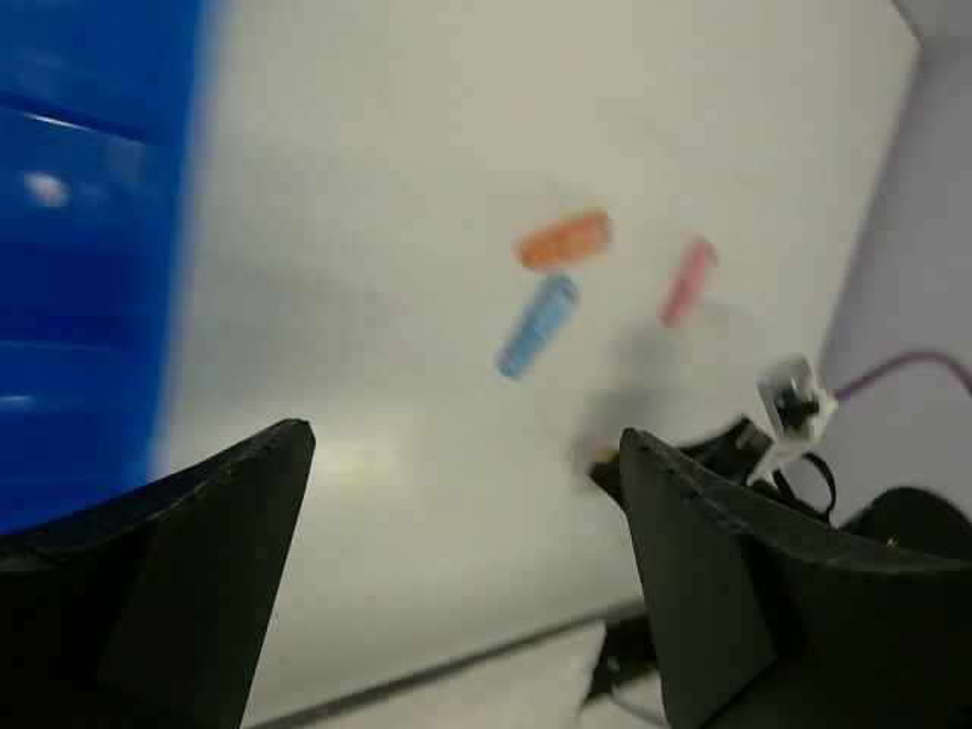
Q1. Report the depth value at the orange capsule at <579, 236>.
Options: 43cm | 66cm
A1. 43cm

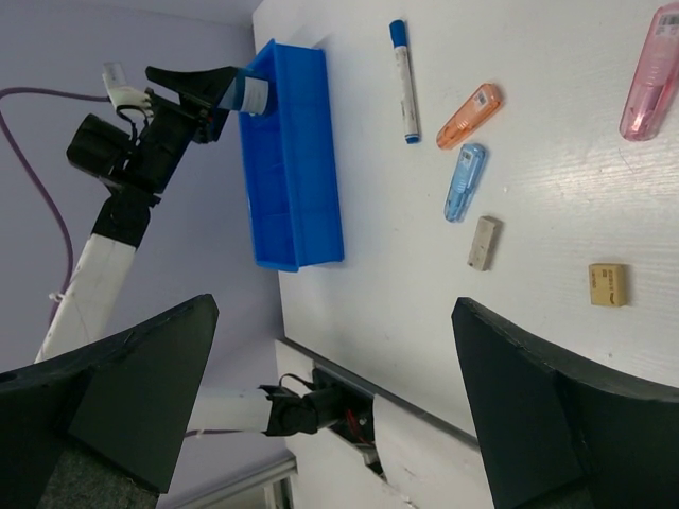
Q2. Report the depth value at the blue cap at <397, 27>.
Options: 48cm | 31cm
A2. 48cm

